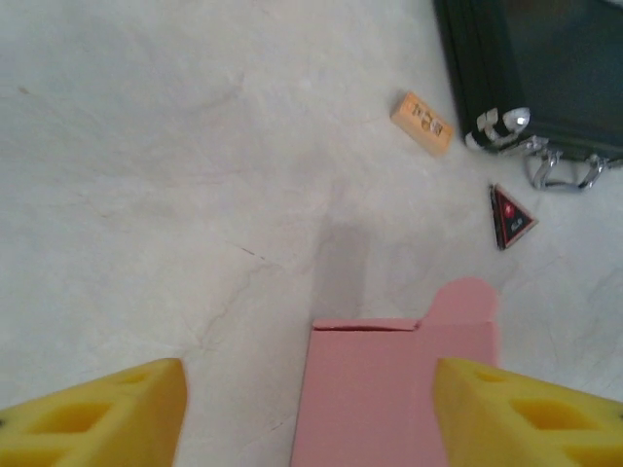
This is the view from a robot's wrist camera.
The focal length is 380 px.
Prompt: What left-right and up-down translation of the end effector aligns it with the black case at [546, 68], leaving depth alone (millimeters)?
Response: Right: 233 mm, up: 57 mm.

Prompt: Which side of the fingers is the orange tile at [421, 122] on, and how far over (millimeters)?
Response: Right: 105 mm.

Prompt: How far off is the whole paper box at [398, 390] from whoever took this picture (millimeters)?
Response: 176 mm.

